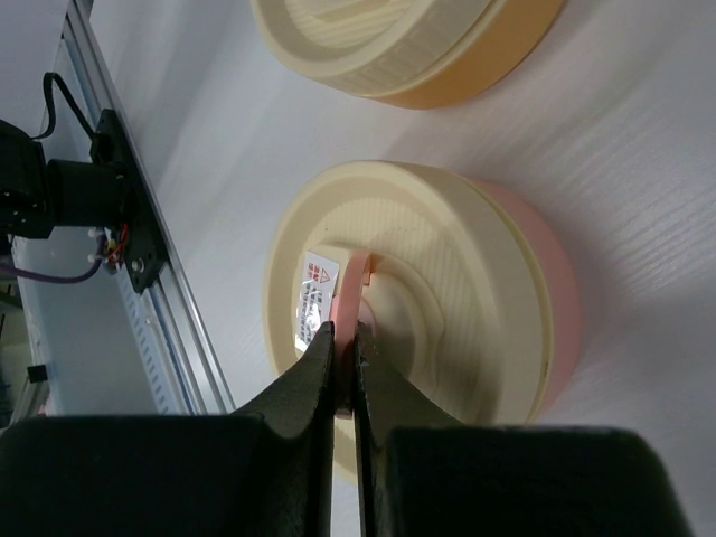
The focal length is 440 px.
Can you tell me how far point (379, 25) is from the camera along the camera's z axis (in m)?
0.135

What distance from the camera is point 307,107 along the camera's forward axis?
254mm

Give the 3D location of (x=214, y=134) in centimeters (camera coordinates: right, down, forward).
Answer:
(-10.8, -10.3, 32.7)

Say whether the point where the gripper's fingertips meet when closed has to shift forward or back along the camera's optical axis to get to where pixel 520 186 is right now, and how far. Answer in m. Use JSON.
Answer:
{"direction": "forward", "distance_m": 0.022}

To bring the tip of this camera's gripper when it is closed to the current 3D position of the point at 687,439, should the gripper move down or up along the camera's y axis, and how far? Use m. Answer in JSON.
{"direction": "down", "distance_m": 0.034}

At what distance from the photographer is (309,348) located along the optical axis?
119 millimetres

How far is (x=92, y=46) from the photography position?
495mm

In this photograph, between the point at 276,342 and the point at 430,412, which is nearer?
the point at 430,412

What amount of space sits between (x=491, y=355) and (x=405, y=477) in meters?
0.092

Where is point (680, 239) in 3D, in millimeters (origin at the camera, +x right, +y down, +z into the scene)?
(102, -10, 137)

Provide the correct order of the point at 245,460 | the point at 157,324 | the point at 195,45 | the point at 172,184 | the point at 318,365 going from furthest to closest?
the point at 157,324, the point at 172,184, the point at 195,45, the point at 318,365, the point at 245,460

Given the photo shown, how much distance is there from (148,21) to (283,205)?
0.860 ft

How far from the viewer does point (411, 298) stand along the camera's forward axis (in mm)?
135

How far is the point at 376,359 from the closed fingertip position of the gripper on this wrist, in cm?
4.1

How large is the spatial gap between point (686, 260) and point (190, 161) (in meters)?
0.335

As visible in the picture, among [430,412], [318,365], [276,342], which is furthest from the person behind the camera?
[276,342]

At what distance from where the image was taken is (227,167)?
317 mm

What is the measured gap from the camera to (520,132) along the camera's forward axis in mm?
170

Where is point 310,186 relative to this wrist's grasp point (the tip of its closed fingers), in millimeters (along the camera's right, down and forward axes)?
(-13, -51, 9)

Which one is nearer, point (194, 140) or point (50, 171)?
point (194, 140)

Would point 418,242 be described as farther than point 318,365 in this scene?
Yes

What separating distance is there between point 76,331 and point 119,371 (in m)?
0.162

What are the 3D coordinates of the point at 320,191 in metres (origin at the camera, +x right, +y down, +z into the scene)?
(-0.013, -0.028, 0.154)

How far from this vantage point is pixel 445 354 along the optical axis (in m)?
0.130

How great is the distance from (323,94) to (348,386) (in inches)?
7.38

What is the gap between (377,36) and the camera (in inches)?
5.36

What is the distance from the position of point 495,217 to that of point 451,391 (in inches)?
2.07
